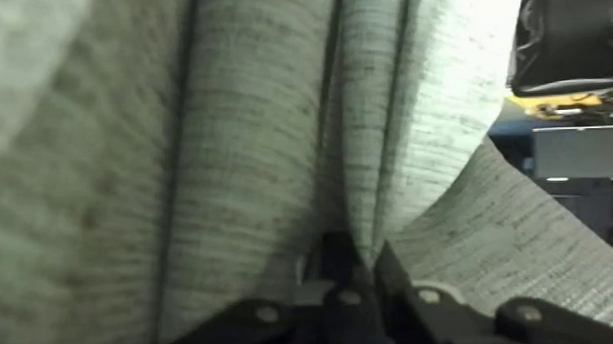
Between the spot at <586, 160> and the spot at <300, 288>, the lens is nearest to the spot at <300, 288>.
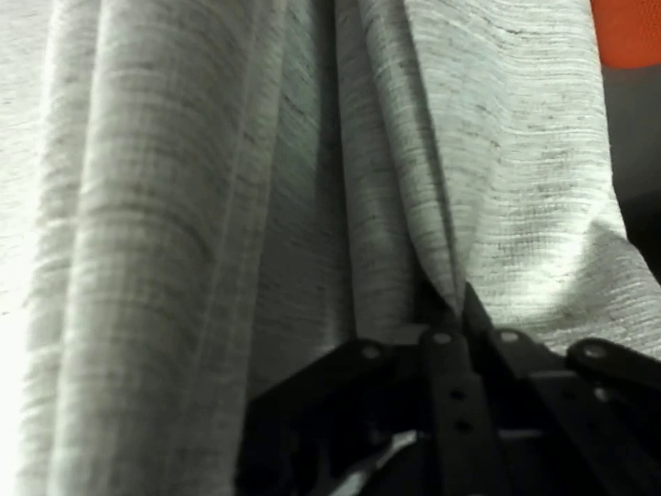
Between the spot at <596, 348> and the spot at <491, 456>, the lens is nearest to the spot at <491, 456>.
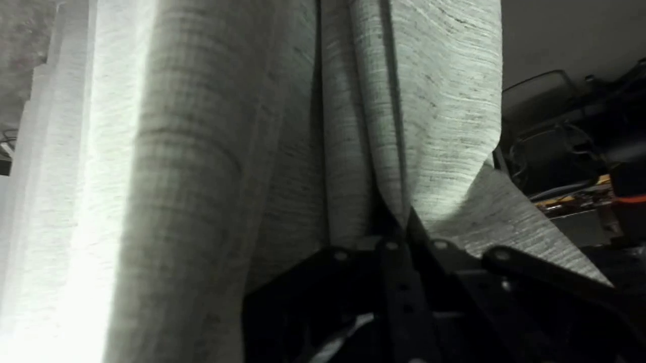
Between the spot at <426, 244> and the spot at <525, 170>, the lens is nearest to the spot at <426, 244>.
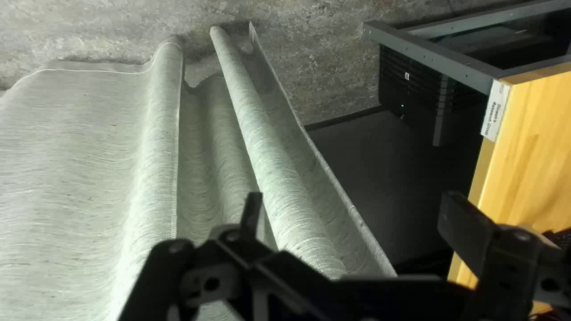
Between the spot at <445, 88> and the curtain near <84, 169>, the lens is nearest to the curtain near <84, 169>.
